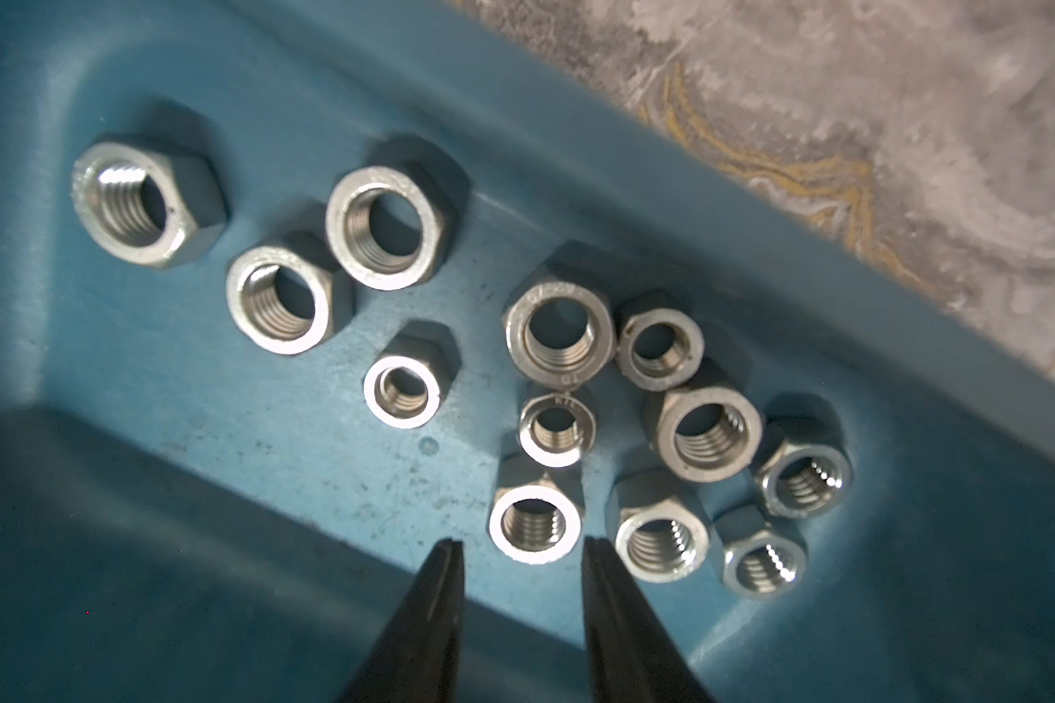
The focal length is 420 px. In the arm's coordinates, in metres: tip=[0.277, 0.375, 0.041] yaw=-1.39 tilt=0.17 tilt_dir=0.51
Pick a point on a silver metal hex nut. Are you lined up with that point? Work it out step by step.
Silver metal hex nut: at (384, 270)
Spot straight below the gripper: (534, 488)
Error right in the picture: about -0.033 m
Error up in the picture: about 0.059 m
Picture right, in the arm's axes = (cos(yaw), sin(yaw)) = (cos(-1.39), sin(-1.39)) = (0.180, -0.984)
Picture up, in the arm's axes = (-sin(yaw), cos(yaw)) = (0.984, 0.180)
Move = error right * picture right + error up * picture up = -0.033 * (0.180, -0.984) + 0.059 * (0.984, 0.180) = (0.052, 0.043) m
Target = tip + move = (0.277, 0.375) + (0.052, 0.043) = (0.329, 0.418) m
Distance to move = sqrt(0.052^2 + 0.043^2) = 0.067 m
Lined up (within 0.02 m)? 0.067 >= 0.02, so no
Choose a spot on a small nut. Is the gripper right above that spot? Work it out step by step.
Small nut: at (536, 517)
Spot straight below the gripper: (534, 488)
Error right in the picture: about 0.001 m
Error up in the picture: about -0.007 m
Picture right, in the arm's axes = (cos(yaw), sin(yaw)) = (cos(-1.39), sin(-1.39)) = (0.180, -0.984)
Picture up, in the arm's axes = (-sin(yaw), cos(yaw)) = (0.984, 0.180)
Move = error right * picture right + error up * picture up = 0.001 * (0.180, -0.984) + (-0.007) * (0.984, 0.180) = (-0.007, -0.002) m
Target = tip + move = (0.277, 0.375) + (-0.007, -0.002) = (0.270, 0.373) m
Distance to move = sqrt((-0.007)^2 + (-0.002)^2) = 0.007 m
Lined up (within 0.02 m)? 0.007 < 0.02, so yes
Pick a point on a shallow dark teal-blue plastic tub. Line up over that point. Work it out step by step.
Shallow dark teal-blue plastic tub: at (195, 522)
Spot straight below the gripper: (534, 488)
Error right in the picture: about -0.096 m
Error up in the picture: about -0.011 m
Picture right, in the arm's axes = (cos(yaw), sin(yaw)) = (cos(-1.39), sin(-1.39)) = (0.180, -0.984)
Picture up, in the arm's axes = (-sin(yaw), cos(yaw)) = (0.984, 0.180)
Move = error right * picture right + error up * picture up = -0.096 * (0.180, -0.984) + (-0.011) * (0.984, 0.180) = (-0.028, 0.092) m
Target = tip + move = (0.277, 0.375) + (-0.028, 0.092) = (0.249, 0.467) m
Distance to move = sqrt((-0.028)^2 + 0.092^2) = 0.096 m
Lined up before moving (within 0.02 m)? 0.096 >= 0.02, so no
